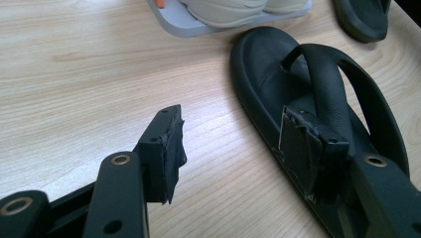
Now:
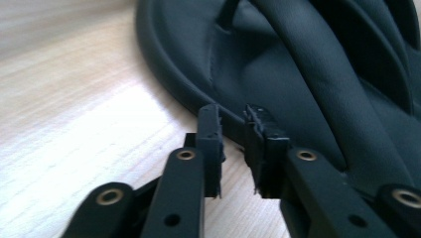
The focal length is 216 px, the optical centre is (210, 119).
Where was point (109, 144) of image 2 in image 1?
[216, 126]
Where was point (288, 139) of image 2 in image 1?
on the gripper
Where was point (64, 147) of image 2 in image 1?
[193, 121]
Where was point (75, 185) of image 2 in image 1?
[197, 143]
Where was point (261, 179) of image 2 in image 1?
on the gripper
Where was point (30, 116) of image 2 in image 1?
[179, 100]
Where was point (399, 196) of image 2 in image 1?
on the gripper
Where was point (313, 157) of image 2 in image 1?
on the gripper
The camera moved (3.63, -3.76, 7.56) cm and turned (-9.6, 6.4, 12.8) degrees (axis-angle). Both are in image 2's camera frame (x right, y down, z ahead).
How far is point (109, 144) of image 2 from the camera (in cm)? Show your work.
Match in image 1: (216, 126)
Lens distortion: small
With the camera's turn undone = (216, 126) rotated by (9.6, -6.4, -12.8) degrees = (189, 91)
Disparity in x = 189 − 109 = 80 px
Pixels from centre = 189 − 210 = -21 px
Depth = (focal length × move right − pixels from centre × move ahead) / disparity = (216 × 3.63 − (-21) × 7.56) / 80 = (784.08 − (-158.76)) / 80 = 942.84 / 80 = 11.8 cm
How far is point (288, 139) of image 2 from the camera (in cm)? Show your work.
Match in image 1: it moves with the camera, so can't triangulate
Depth ≈ 7.4 cm
